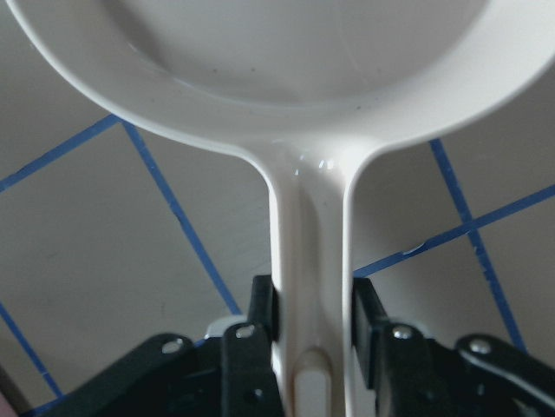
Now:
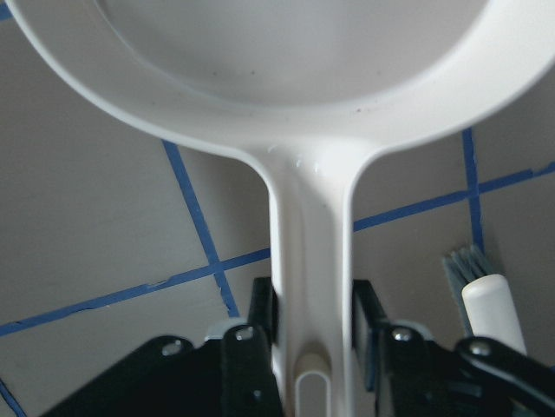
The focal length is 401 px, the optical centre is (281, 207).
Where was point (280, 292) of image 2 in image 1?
moved
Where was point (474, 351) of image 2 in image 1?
on the gripper
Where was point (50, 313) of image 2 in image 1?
hidden
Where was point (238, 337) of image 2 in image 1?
on the gripper
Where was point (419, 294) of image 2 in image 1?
out of view
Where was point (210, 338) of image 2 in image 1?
on the gripper
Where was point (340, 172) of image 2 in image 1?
moved
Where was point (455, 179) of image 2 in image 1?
out of view
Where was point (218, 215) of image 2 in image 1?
[464, 168]
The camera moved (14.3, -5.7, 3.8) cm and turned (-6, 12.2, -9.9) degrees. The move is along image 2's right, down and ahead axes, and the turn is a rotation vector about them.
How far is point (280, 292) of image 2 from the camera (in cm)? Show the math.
In image 1: it moved, so can't triangulate
Depth ≈ 14.7 cm
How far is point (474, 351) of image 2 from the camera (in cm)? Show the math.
In image 1: it moves with the camera, so can't triangulate
Depth ≈ 9.9 cm
